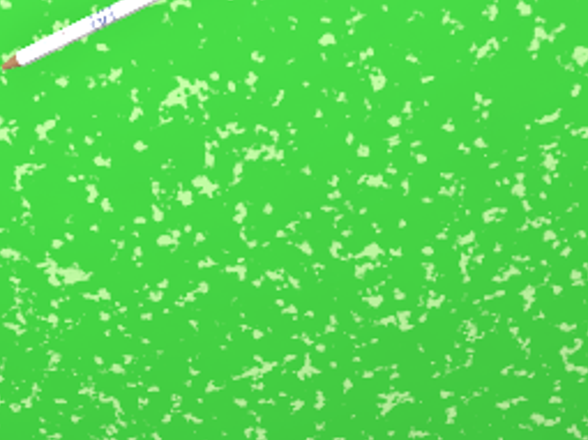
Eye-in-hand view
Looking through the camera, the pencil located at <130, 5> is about 343 mm away.
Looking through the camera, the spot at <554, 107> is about 387 mm away.
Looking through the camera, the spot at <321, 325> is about 436 mm away.
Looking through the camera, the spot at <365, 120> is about 383 mm away.
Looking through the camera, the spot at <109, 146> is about 380 mm away.
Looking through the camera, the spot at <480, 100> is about 383 mm away.
